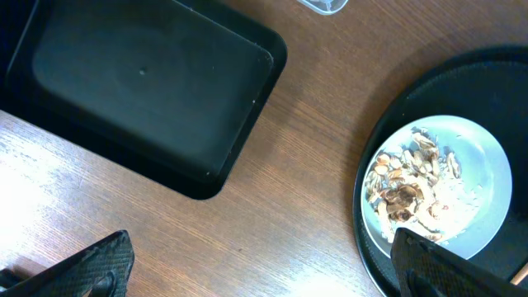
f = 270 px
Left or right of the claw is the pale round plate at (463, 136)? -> Right.
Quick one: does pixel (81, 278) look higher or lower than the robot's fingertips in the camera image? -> Lower.
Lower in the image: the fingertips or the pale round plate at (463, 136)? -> The fingertips.
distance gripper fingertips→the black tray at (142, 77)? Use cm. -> 26.3cm.
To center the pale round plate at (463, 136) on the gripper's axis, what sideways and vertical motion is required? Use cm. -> Right by 23.7cm, then down by 5.3cm.
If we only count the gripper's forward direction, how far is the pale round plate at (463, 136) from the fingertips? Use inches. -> 8.7in.
